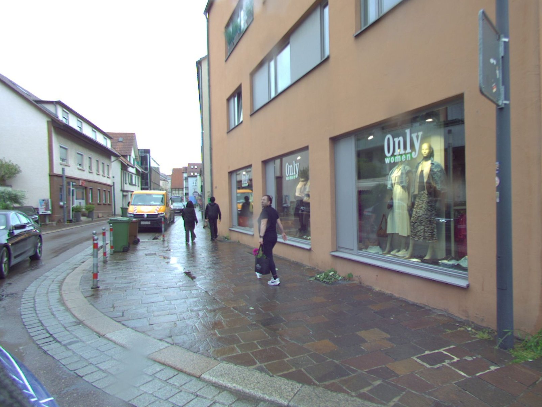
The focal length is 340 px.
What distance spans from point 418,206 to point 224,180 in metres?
9.83

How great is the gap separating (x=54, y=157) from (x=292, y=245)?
76.7 ft

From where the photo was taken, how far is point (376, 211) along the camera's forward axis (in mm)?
7220

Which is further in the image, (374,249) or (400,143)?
(374,249)

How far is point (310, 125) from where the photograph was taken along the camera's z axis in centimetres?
736

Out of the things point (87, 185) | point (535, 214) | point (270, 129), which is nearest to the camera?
point (535, 214)

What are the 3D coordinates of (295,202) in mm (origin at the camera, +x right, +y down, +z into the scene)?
(754, -38, 9998)

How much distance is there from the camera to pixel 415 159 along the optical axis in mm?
5464

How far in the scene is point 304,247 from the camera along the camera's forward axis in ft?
25.2

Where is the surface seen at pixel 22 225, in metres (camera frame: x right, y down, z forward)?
(-6.32, 0.55, 8.94)

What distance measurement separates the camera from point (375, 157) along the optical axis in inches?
260

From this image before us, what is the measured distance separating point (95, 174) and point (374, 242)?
33.7 m

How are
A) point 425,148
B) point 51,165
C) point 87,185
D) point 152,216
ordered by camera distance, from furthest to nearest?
point 87,185 → point 51,165 → point 152,216 → point 425,148

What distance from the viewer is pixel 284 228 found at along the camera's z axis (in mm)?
6260

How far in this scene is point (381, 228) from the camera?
719cm

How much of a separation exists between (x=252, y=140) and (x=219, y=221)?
5325mm

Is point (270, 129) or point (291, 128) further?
point (270, 129)

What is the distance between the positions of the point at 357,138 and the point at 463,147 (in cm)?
243

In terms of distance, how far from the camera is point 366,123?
556 centimetres

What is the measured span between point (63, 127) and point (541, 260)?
28.1 m

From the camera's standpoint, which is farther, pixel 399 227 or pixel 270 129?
pixel 270 129

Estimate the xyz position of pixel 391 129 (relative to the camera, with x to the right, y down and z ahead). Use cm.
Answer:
(203, -120, 557)

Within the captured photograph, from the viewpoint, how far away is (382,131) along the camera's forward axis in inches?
240
